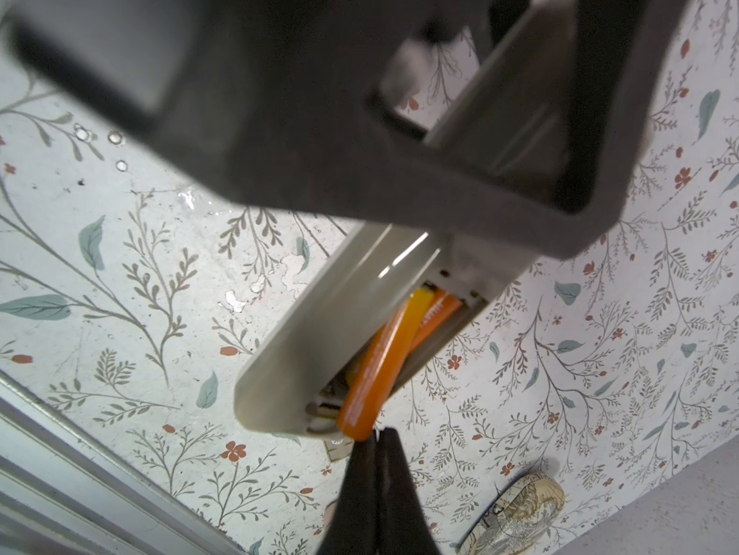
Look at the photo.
(1) State whether the remote control @ (318, 350) appears to the left or right of the gripper in the photo.
Solution: Left
(2) Determine whether the gripper, moving straight ahead, would come within 4.4 cm of the batteries @ (378, 370). Is it so? (yes/no)
Solution: Yes
